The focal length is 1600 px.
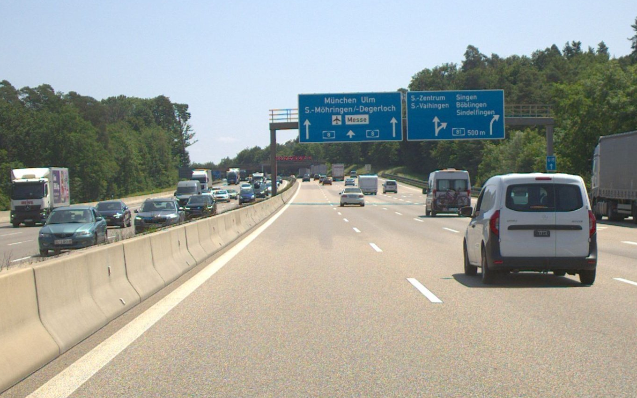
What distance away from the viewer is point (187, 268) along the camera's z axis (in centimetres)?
2732

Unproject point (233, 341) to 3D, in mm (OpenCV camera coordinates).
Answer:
(-854, 1433, 16240)

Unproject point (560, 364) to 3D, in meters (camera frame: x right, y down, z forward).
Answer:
(2.13, 1.45, 14.09)

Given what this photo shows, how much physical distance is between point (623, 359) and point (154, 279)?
9594mm

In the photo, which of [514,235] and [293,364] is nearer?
[293,364]

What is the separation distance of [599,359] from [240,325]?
4944 mm

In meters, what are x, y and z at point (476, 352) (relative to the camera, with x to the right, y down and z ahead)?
(1.49, 1.44, 15.19)

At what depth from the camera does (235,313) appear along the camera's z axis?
64.7 ft

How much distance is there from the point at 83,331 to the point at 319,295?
7807mm

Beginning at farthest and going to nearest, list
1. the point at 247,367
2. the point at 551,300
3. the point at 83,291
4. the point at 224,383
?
1. the point at 551,300
2. the point at 83,291
3. the point at 247,367
4. the point at 224,383

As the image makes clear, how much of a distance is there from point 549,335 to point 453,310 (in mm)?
3223

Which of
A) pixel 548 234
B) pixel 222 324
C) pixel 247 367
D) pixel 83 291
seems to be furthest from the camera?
pixel 548 234

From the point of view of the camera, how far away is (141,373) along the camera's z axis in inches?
526

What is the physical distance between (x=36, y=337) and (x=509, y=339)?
16.8 feet

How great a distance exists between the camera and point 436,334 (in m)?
17.0

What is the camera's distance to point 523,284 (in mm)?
25583

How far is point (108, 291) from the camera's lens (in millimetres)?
18598

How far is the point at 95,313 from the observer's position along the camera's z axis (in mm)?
16858

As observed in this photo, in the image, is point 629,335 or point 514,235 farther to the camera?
point 514,235

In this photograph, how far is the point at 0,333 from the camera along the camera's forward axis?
487 inches

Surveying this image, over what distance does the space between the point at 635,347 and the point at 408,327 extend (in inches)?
124

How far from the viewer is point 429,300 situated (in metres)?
22.0

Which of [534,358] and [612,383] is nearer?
[612,383]
